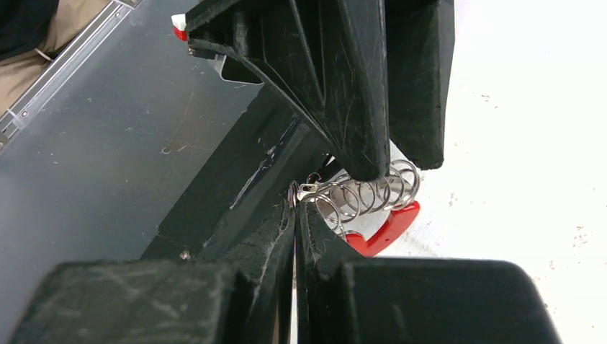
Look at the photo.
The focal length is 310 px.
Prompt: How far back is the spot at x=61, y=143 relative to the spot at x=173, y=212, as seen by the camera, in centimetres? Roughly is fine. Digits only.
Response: 11

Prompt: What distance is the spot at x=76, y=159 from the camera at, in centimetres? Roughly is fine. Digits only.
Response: 46

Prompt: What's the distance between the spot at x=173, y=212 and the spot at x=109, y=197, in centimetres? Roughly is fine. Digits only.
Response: 11

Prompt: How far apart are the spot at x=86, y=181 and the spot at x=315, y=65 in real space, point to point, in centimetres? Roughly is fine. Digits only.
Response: 44

